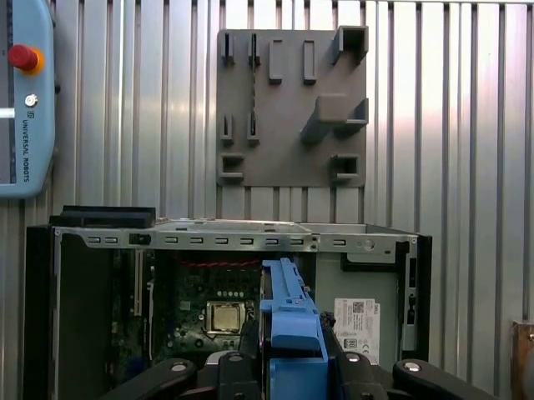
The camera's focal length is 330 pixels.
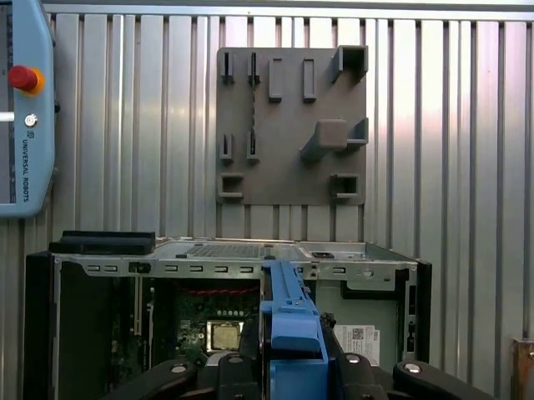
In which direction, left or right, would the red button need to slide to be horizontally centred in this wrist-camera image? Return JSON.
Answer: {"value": "right"}
